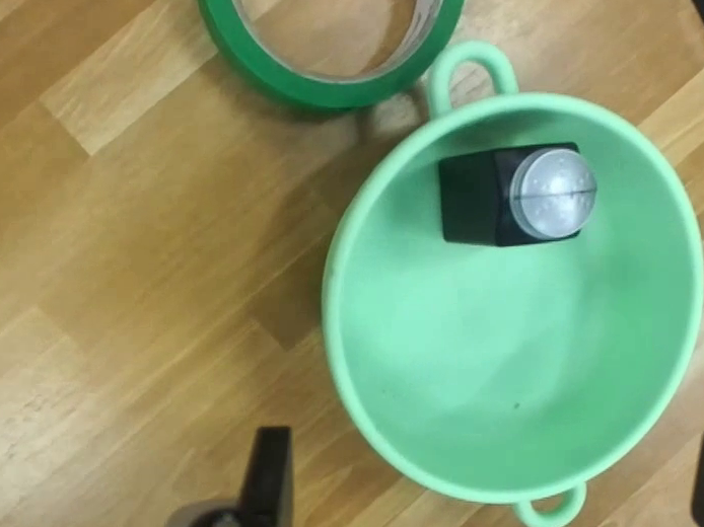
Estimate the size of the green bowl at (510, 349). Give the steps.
Real span ≈ 15.2 cm
Opposite edges: (407, 475), (619, 118)
Span in pixels = sqrt((619 - 407)^2 + (475 - 118)^2) = 415 px
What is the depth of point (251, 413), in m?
0.314
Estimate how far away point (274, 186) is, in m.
0.297
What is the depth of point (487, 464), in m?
0.316
